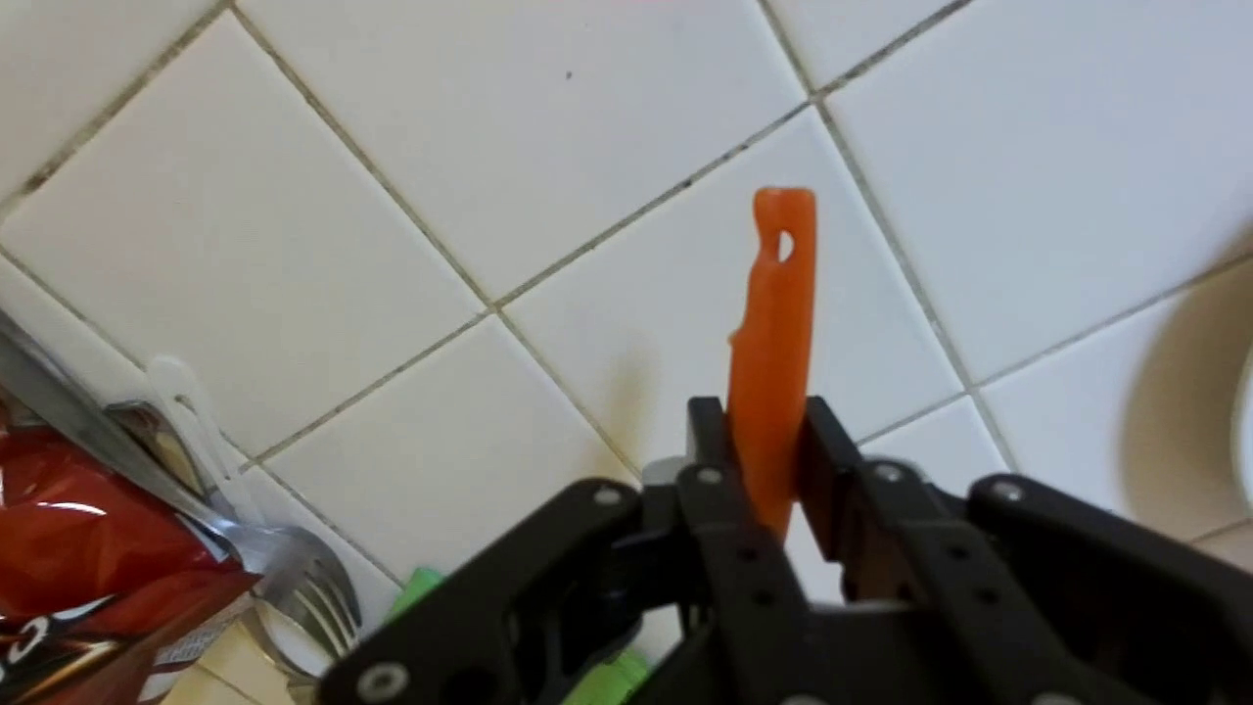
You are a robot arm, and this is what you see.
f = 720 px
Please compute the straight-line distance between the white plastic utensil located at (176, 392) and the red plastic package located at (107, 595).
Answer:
The straight-line distance between the white plastic utensil located at (176, 392) and the red plastic package located at (107, 595) is 7.3 centimeters.
